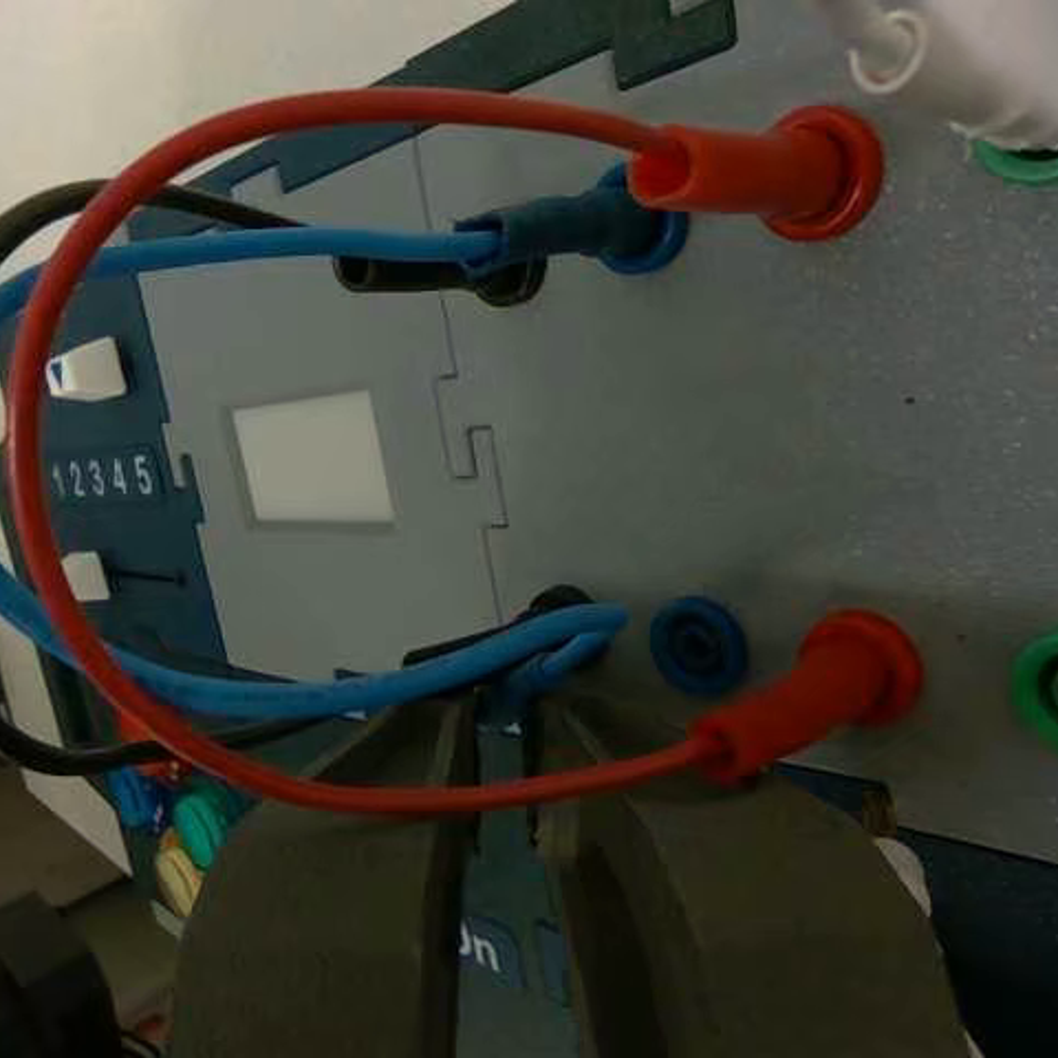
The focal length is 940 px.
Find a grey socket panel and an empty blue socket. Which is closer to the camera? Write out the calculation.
Grey socket panel: pixel (933, 406), depth ≈ 9.9 cm
Empty blue socket: pixel (699, 644), depth ≈ 12.7 cm
Comparison: 9.9 < 12.7
Closer to the camera: grey socket panel
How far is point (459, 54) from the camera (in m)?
0.135
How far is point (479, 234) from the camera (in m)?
0.109
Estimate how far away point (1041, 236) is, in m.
0.089
